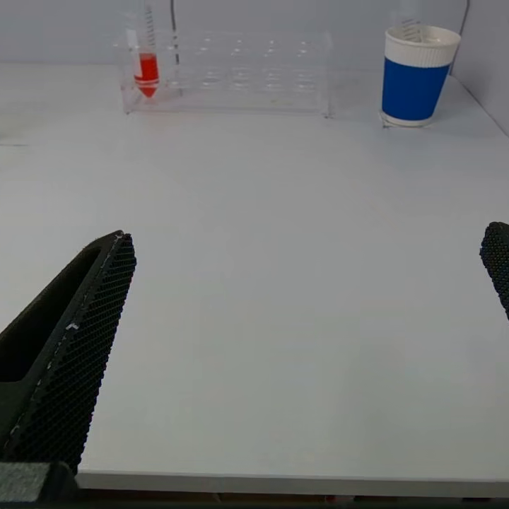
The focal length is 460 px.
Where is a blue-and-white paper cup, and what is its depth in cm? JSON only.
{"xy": [418, 55], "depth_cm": 45.1}
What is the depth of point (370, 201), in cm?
39.1
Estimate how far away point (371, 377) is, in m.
0.252
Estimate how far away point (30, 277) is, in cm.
30.8
